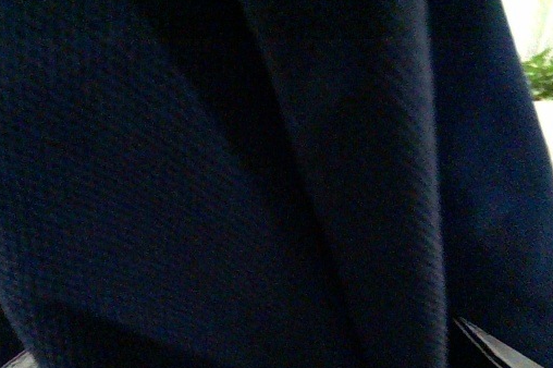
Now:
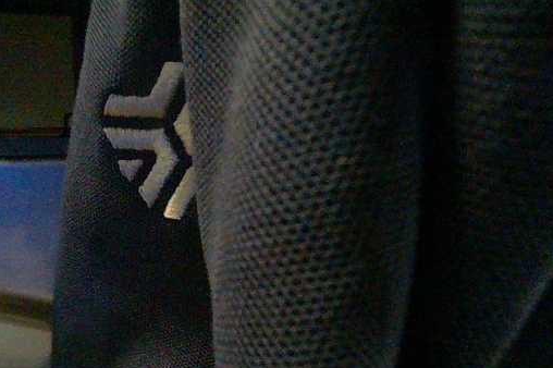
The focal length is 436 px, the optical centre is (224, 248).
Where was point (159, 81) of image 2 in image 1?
out of view
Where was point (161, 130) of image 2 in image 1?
out of view
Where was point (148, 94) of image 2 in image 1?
out of view
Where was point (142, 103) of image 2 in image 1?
out of view
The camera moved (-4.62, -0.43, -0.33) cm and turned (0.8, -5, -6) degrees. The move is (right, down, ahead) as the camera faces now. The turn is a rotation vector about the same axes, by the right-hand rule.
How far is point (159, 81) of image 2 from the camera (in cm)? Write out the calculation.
In image 1: out of view, so can't triangulate
Depth by eye ≈ 8.5 cm
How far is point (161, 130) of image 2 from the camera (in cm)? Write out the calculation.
In image 1: out of view, so can't triangulate
Depth by eye ≈ 8.7 cm
